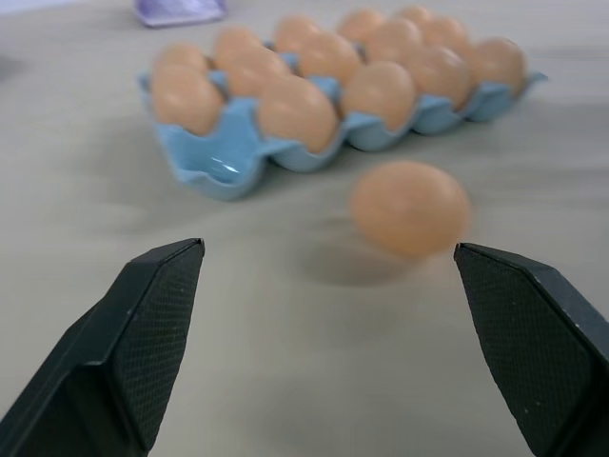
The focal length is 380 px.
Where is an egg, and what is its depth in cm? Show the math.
Position in the image: (295, 109)
Edges: (259, 97), (337, 127)
Size in pixels = √((337 − 259)² + (127 − 97)²) = 84 px
Actual size ≈ 4.7 cm
Distance = focal length × actual size ÷ size in pixels = 380 × 4.7 ÷ 84 = 21.3 cm
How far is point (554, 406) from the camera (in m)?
0.064
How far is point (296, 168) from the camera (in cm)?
22.3
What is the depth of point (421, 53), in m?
0.228
